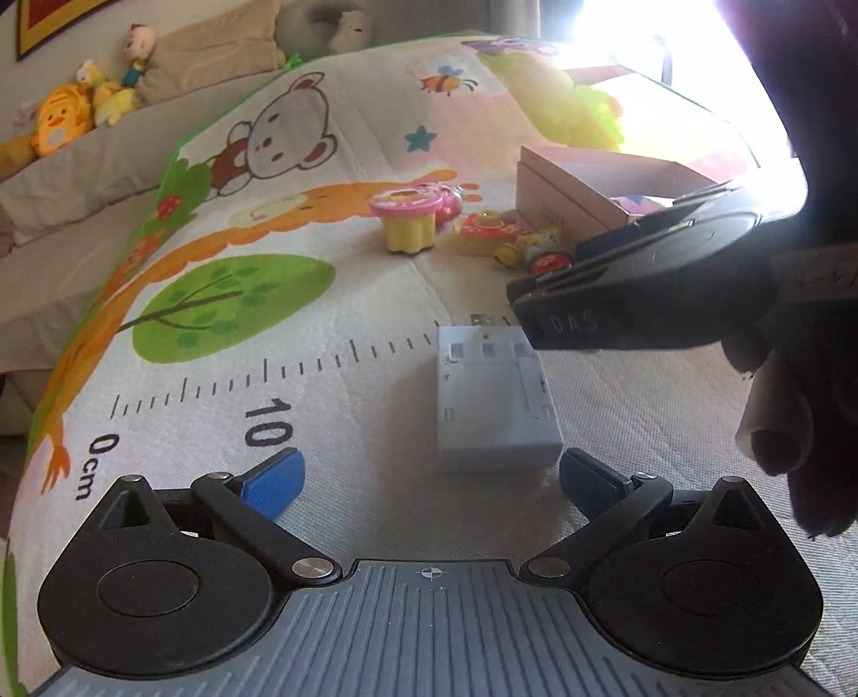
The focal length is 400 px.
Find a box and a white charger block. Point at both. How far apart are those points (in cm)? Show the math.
Box: at (564, 187), depth ≈ 27.3 cm
White charger block: at (496, 407), depth ≈ 16.1 cm
Gap in the image plane ≈ 16.5 cm
Depth gap = 27.3 - 16.1 = 11.2 cm
Distance = √(gap in the image plane² + depth gap²) = √(16.5² + 11.2²) = 19.9 cm
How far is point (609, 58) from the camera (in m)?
0.504
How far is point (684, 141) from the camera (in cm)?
45.3
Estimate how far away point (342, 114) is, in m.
0.547
